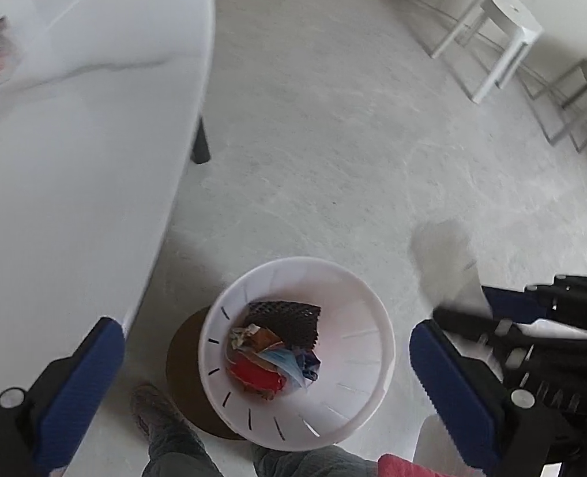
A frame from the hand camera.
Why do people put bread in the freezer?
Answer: Freezing slows mould growth, so the bread keeps for longer.
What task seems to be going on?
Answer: Probably throwing away rubbish.
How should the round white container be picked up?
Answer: Grip it by the rim and keep it upright so the contents don't spill out.
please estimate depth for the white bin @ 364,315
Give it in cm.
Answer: 48.9 cm
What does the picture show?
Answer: A view from above of a round white container holding crumpled wrappers and other scraps, on a grey floor beside a white table, with dark gripper parts at the edges.
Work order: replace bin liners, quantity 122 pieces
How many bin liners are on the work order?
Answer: The work order lists 122 pieces.
